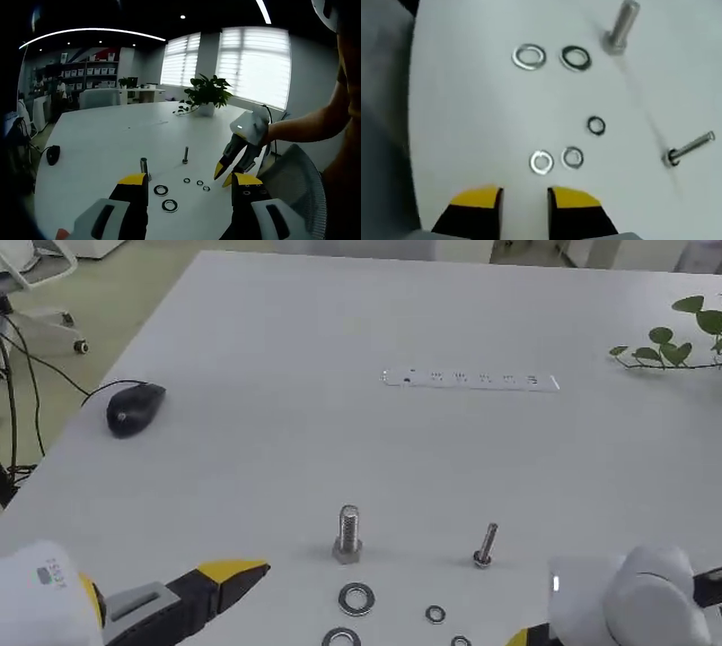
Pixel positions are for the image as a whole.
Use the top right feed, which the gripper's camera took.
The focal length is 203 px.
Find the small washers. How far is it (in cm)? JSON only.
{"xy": [541, 162], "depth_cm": 15.0}
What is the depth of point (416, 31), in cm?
23.2
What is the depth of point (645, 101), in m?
0.179
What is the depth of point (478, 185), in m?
0.141
